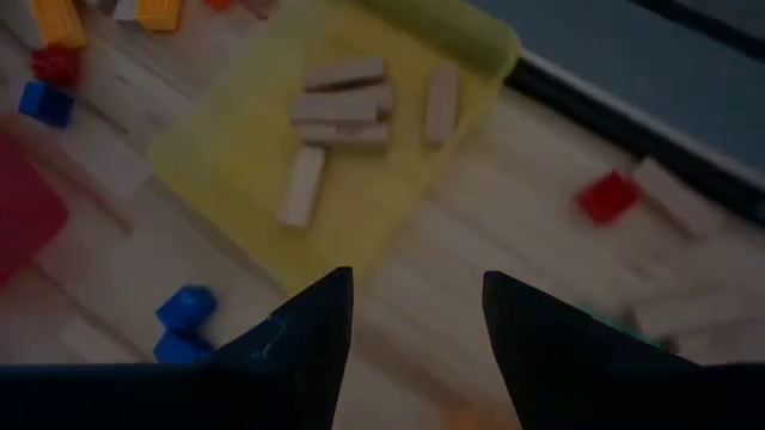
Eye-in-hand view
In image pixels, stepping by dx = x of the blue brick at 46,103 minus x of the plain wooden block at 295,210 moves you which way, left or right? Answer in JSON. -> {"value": "left"}
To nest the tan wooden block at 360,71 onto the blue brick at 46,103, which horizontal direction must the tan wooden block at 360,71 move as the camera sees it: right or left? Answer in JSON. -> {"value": "left"}
